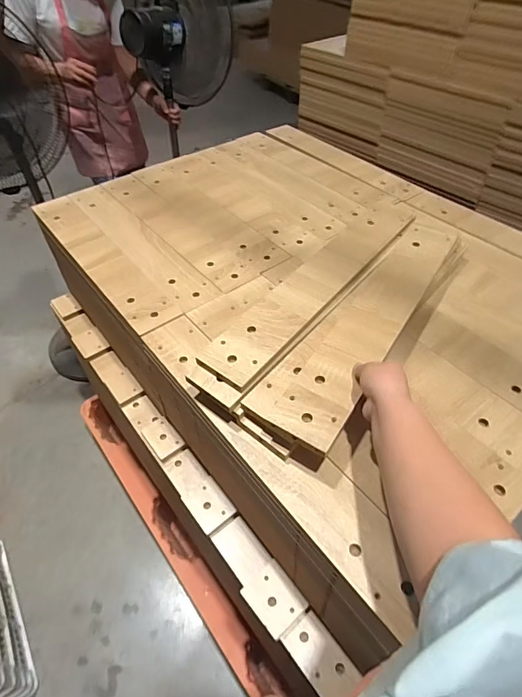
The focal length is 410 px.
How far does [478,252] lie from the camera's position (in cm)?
84.7

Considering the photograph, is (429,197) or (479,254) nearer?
(479,254)

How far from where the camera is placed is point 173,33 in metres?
1.456

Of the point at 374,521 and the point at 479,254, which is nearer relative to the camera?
the point at 374,521

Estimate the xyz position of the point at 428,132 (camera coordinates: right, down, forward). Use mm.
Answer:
(498, -640, 1219)

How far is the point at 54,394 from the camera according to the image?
1.740 m

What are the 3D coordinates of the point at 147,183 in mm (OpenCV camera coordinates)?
(-301, -438, 1087)

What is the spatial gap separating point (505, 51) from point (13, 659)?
1.914 m

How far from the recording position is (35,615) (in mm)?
1206

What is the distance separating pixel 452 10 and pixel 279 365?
1.022 meters

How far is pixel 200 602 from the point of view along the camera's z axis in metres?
1.121

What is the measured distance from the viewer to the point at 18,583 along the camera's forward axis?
1255mm

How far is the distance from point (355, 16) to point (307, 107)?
328mm

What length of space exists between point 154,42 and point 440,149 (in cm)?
105.2

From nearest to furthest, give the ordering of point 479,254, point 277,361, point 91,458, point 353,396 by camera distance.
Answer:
point 353,396
point 277,361
point 479,254
point 91,458

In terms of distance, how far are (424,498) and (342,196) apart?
82.7cm

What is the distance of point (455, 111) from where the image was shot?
3.728 ft

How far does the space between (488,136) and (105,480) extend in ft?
5.243

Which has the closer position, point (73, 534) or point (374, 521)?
point (374, 521)

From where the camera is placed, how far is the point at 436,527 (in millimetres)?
349

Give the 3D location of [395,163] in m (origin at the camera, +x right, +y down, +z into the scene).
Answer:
(0.440, -0.605, 1.342)

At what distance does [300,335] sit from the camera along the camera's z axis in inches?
25.61

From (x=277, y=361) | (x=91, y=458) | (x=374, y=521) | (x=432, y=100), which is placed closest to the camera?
(x=374, y=521)
